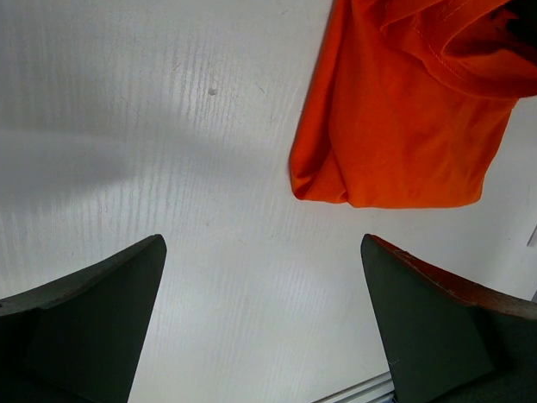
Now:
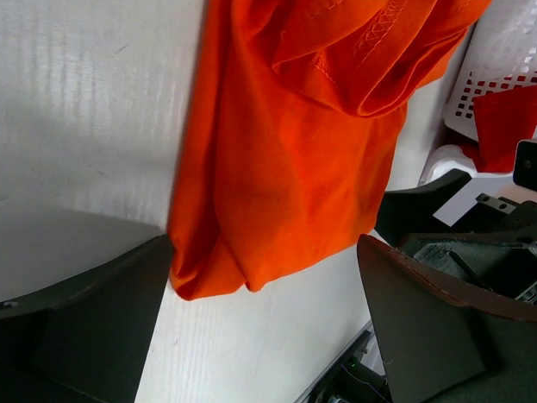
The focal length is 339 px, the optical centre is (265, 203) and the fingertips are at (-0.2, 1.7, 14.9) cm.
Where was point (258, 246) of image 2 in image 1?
[358, 162]
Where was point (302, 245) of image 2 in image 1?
[397, 178]
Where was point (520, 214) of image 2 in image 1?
out of view
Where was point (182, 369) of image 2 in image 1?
[289, 267]
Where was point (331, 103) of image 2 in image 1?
[421, 55]
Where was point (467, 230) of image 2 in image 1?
out of view
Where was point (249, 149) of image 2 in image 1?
[357, 86]
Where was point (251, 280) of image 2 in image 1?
[350, 190]
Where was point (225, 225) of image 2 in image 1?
[334, 141]
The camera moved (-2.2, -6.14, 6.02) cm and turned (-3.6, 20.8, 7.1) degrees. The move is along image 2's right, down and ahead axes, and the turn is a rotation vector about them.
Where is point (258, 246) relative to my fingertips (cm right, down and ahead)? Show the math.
Same point in image 1: (358, 162)
Lens distortion: small
Without the rotation = (358, 162) rotated by (3.6, -20.8, -7.1) degrees = (226, 138)
Shift in y = 138 - 246 = -108 px
Pixels from centre = 138 - 203 = -65 px
Depth = (focal length · move down - pixels from centre · move ahead) / shift = (339 · (-6.14) - (-65) · 6.02) / (-108) = (-2081.46 - (-391.3)) / (-108) = -1690.16 / (-108) = 15.6 cm
Right of the camera = (x - centre x) · depth / focal length = (258 - 265) · 15.6 / 339 = -0.3 cm
Down from the camera = (y - centre y) · depth / focal length = (246 - 203) · 15.6 / 339 = 2.0 cm
From the fingertips = (right, down, depth) - fingertips = (-0.3, 2.0, 15.6) - (-0.2, 1.7, 14.9) = (-0.1, 0.3, 0.7) cm
Between the fingers? yes
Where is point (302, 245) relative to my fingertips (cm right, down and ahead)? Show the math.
Same point in image 1: (397, 178)
Lens distortion: small
Without the rotation = (397, 178) rotated by (3.6, -20.8, -7.1) degrees = (263, 151)
Shift in y = 151 - 245 = -94 px
Pixels from centre = 151 - 203 = -52 px
Depth = (focal length · move down - pixels from centre · move ahead) / shift = (339 · (-6.14) - (-52) · 6.02) / (-94) = (-2081.46 - (-313.04)) / (-94) = -1768.42 / (-94) = 18.8 cm
Right of the camera = (x - centre x) · depth / focal length = (302 - 265) · 18.8 / 339 = 2.1 cm
Down from the camera = (y - centre y) · depth / focal length = (245 - 203) · 18.8 / 339 = 2.3 cm
From the fingertips = (right, down, depth) - fingertips = (2.1, 2.3, 18.8) - (-0.2, 1.7, 14.9) = (2.3, 0.6, 3.9) cm
Between the fingers? no
